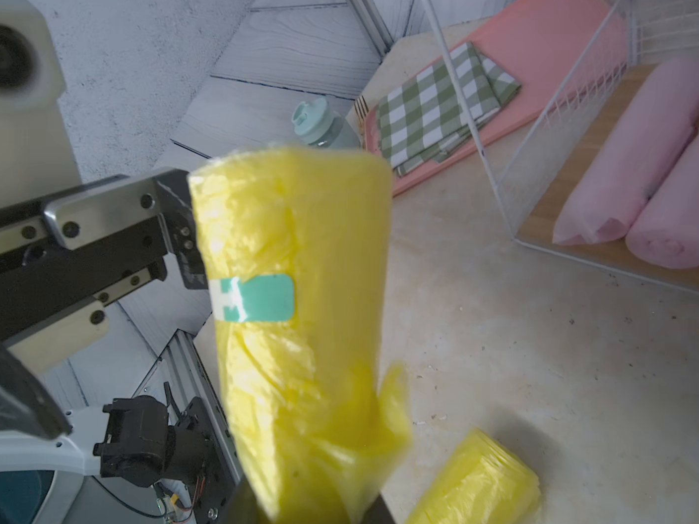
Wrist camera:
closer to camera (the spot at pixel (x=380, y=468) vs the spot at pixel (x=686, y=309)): The spot at pixel (x=380, y=468)
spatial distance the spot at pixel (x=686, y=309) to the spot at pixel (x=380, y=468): 29.7 centimetres
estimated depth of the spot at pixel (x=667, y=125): 27.6 centimetres
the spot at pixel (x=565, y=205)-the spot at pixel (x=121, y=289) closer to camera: The spot at pixel (x=121, y=289)
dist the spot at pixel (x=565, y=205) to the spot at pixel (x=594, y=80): 17.4 centimetres
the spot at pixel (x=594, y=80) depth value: 38.8 centimetres
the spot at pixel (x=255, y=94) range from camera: 61.7 centimetres
